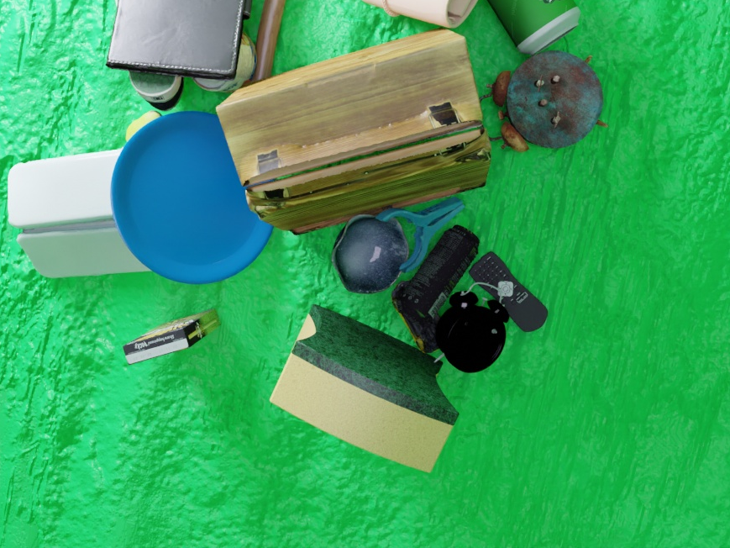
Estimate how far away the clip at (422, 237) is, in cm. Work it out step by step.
Edge pixels: (459, 198), (401, 271)
True span across the line of sight: about 12.2 cm
Span in pixels = sqrt((459 - 401)^2 + (271 - 198)^2) = 93 px
Focal length: about 770 px
Depth = focal length * true span / span in pixels = 770 * 12.2 / 93 = 101.0 cm
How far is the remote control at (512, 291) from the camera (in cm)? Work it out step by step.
Edge pixels: (477, 260), (542, 326)
True span across the line of sight: about 12.5 cm
Span in pixels = sqrt((542 - 477)^2 + (326 - 260)^2) = 93 px
Depth = focal length * true span / span in pixels = 770 * 12.5 / 93 = 103.5 cm
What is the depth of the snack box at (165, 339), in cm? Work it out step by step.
Edge pixels: (124, 351), (219, 323)
True span across the line of sight: about 13.0 cm
Span in pixels = sqrt((219 - 124)^2 + (351 - 323)^2) = 99 px
Depth = focal length * true span / span in pixels = 770 * 13.0 / 99 = 101.1 cm
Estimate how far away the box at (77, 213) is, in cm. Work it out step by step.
Edge pixels: (10, 169), (148, 270)
True span across the line of sight: about 22.9 cm
Span in pixels = sqrt((148 - 10)^2 + (270 - 169)^2) = 171 px
Depth = focal length * true span / span in pixels = 770 * 22.9 / 171 = 103.1 cm
